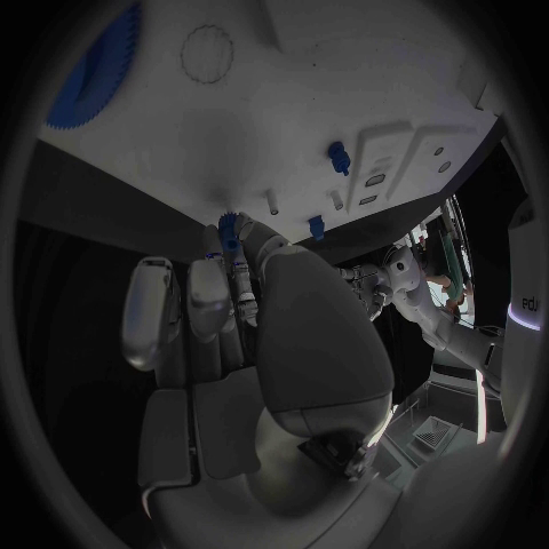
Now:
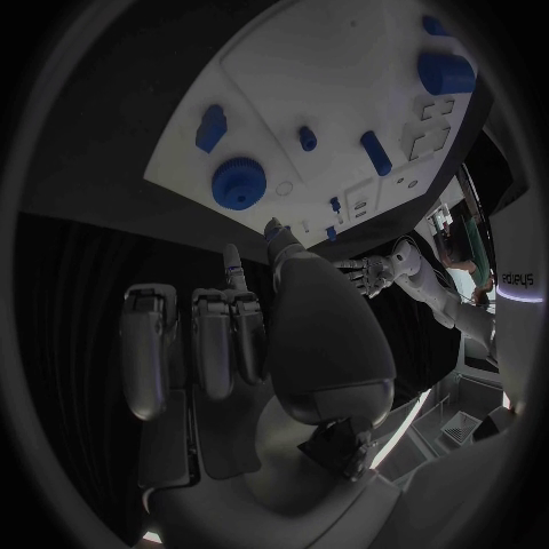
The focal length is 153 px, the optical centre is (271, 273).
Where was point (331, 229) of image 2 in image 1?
[317, 220]
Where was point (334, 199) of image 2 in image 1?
[339, 148]
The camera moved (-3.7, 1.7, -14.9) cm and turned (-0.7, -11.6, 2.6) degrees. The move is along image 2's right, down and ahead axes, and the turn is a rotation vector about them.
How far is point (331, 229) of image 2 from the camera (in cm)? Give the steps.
Match in image 1: (317, 220)
Lens distortion: too large to triangulate
Depth ≈ 33.4 cm
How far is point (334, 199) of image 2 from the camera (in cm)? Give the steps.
Match in image 1: (339, 148)
Lens distortion: too large to triangulate
Depth ≈ 23.4 cm
